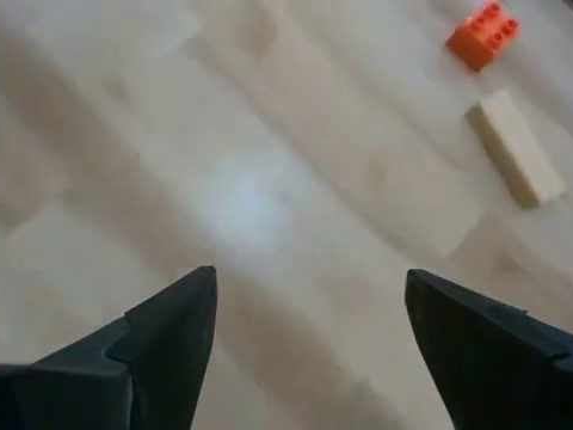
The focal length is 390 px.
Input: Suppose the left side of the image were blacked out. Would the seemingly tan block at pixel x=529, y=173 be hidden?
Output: no
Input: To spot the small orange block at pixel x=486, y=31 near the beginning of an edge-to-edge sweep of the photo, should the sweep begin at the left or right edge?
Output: right
